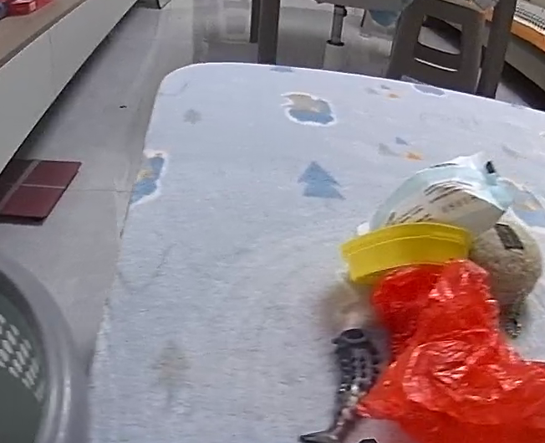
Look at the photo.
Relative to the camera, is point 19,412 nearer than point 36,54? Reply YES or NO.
YES
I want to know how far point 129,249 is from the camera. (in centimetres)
31.1cm
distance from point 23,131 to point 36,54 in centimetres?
18.4cm
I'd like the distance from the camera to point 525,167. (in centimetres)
52.0cm
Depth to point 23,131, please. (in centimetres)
97.1cm
